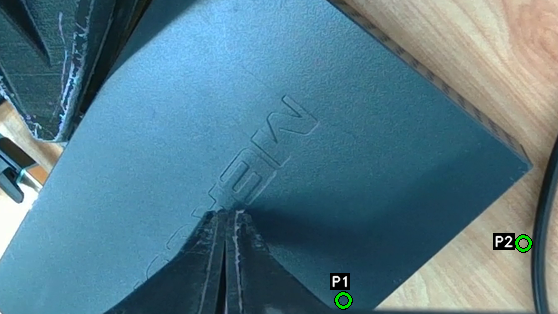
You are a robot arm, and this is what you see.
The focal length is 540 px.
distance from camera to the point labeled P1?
Roughly 14.8 centimetres.
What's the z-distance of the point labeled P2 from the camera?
Close to 15.6 centimetres.
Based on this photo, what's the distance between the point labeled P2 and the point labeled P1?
My estimate is 5.3 centimetres.
